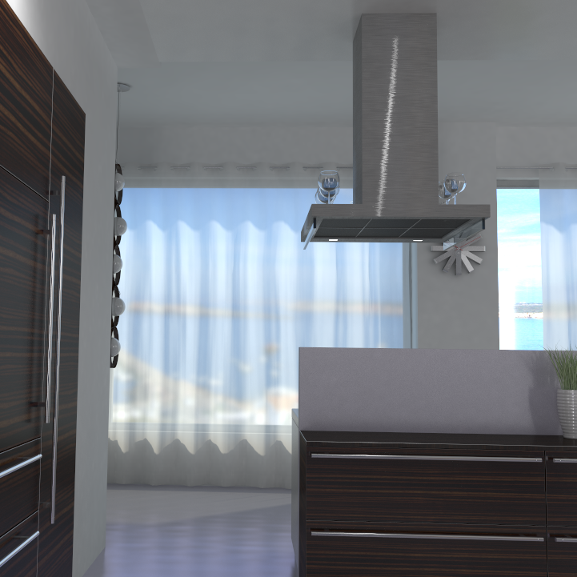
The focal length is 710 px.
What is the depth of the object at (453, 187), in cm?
413.7
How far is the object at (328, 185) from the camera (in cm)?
413.1
